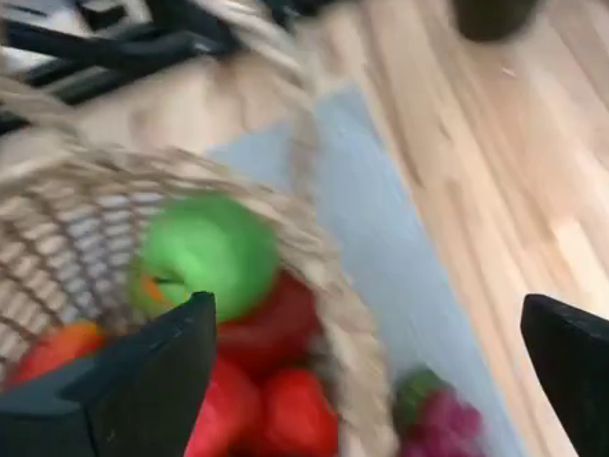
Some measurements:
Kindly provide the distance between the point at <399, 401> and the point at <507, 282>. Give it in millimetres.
129 millimetres
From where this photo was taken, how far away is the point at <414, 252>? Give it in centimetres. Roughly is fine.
38 centimetres
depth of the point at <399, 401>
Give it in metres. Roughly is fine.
0.33 metres
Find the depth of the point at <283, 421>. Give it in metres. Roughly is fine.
0.28 metres
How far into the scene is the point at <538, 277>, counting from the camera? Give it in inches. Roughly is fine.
14 inches
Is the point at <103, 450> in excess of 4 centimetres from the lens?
yes
